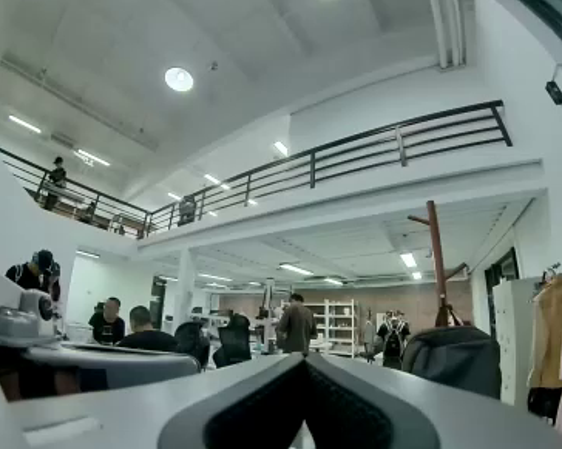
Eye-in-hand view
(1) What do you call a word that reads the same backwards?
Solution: A palindrome
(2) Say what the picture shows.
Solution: A wide-angle view of a bright indoor workspace with several people and an upper level above, seen past dark gripper fingers.
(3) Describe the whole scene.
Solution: Several people are sitting or standing in a large white workspace with desks, chairs and shelves at the back. An upper level with a dark railing runs above, and lights are fixed to the ceilings. The dark jaws of a gripper show at the bottom edge.
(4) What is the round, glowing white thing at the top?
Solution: A ceiling light
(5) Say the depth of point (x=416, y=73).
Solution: 300 centimeters
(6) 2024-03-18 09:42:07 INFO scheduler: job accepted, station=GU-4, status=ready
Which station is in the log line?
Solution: GU-4
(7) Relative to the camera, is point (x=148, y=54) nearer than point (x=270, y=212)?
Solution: Nope
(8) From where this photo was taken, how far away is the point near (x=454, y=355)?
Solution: 49 centimeters
